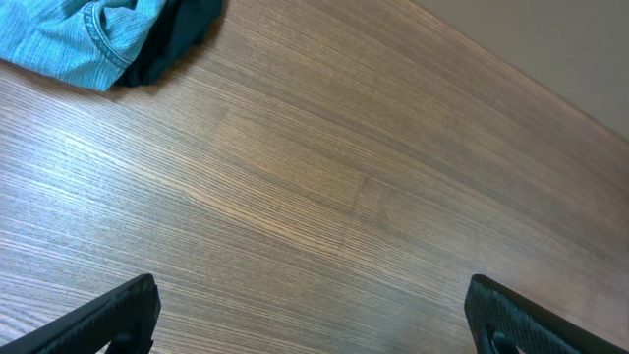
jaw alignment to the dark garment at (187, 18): 12.4 centimetres left, then 7.6 centimetres up
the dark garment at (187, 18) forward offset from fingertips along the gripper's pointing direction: 27.2 centimetres
